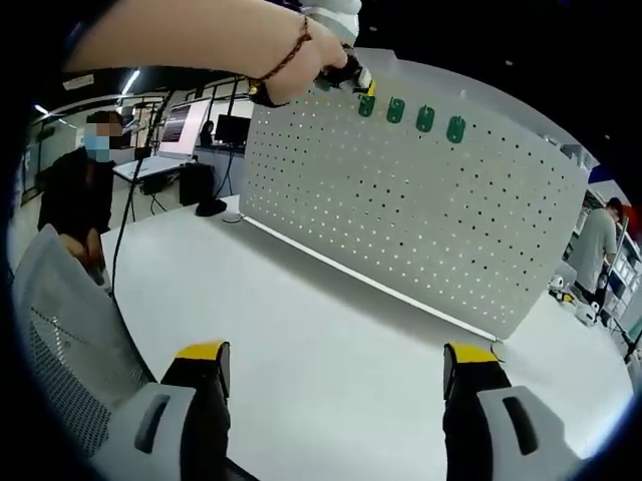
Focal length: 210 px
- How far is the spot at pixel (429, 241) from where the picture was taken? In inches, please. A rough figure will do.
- The depth is 13 inches.
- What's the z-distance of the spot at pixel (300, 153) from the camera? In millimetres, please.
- It's about 392 millimetres away.
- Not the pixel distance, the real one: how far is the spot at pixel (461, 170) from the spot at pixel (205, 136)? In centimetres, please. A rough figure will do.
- My estimate is 347 centimetres.
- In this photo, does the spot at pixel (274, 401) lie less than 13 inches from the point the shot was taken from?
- Yes
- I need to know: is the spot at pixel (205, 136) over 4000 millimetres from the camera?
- No
